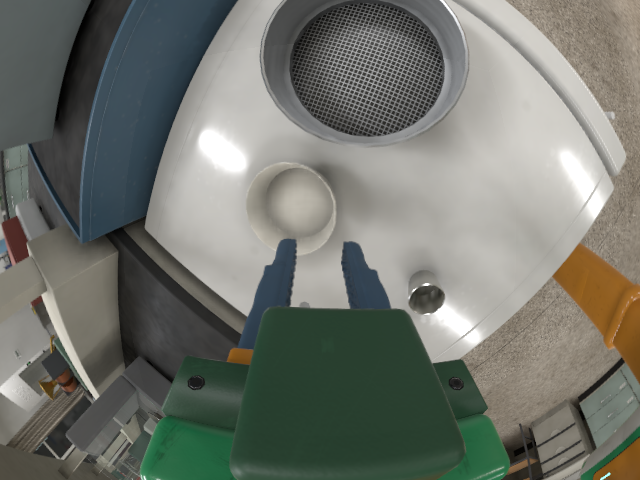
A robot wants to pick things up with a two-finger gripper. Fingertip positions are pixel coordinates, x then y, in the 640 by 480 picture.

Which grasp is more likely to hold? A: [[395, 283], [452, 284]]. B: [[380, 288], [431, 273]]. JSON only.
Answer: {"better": "A", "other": "finger_hits_object"}

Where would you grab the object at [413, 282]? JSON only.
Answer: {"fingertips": [[398, 292], [449, 279]]}

